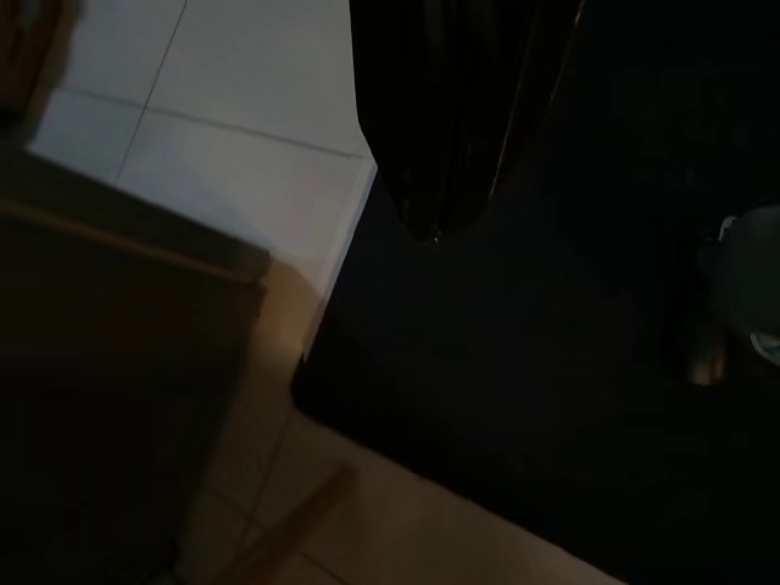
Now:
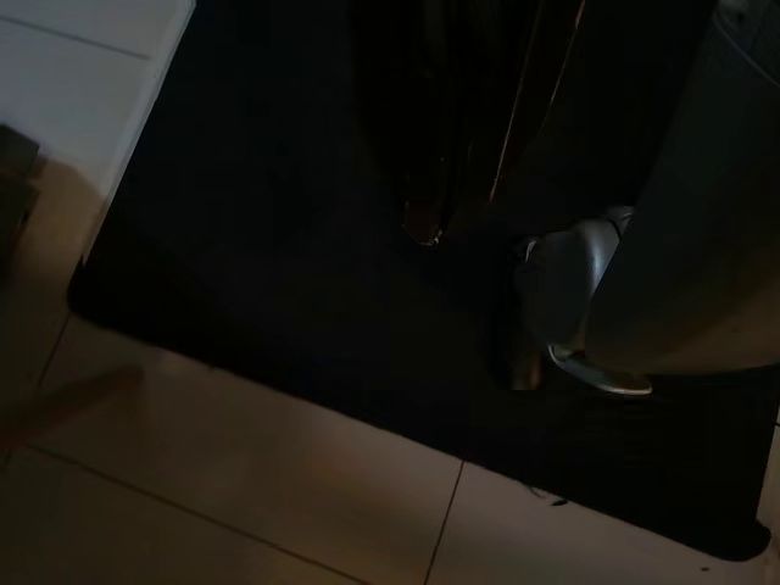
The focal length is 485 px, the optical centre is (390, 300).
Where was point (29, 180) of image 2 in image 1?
[260, 279]
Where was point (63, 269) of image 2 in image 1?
[287, 364]
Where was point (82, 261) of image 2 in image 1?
[303, 357]
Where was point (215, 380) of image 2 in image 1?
[425, 490]
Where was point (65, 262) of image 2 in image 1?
[288, 357]
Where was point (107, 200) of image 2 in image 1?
[324, 298]
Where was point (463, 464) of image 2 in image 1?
out of view
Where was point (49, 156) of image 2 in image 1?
[274, 257]
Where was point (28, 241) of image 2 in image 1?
[258, 336]
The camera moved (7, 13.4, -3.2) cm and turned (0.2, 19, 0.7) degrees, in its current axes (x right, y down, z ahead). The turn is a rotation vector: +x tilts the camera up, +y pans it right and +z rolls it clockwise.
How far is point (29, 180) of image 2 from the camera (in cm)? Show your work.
Match in image 1: (260, 279)
Lens distortion: small
With the camera's turn undone = (260, 279) rotated by (-0.2, -19, -0.7) degrees = (63, 280)
Parallax in y = 280 - 180 = 100 px
Pixels from centre = 280 - 300 = -20 px
Depth = (focal length · move down - pixels from centre · move ahead) / parallax = (485 · 13.4 - (-20) · (-3.2)) / 100 = (6499 - 64) / 100 = 6435 / 100 = 64.3 cm
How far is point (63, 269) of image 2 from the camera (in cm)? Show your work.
Match in image 1: (287, 364)
Lens distortion: small
With the camera's turn undone = (287, 364) rotated by (-0.2, -19, -0.7) degrees = (100, 377)
Parallax in y = 377 - 269 = 108 px
Pixels from centre = 377 - 300 = 77 px
Depth = (focal length · move down - pixels from centre · move ahead) / parallax = (485 · 13.4 - 77 · (-3.2)) / 108 = (6499 - (-246.4)) / 108 = 6745.4 / 108 = 62.5 cm
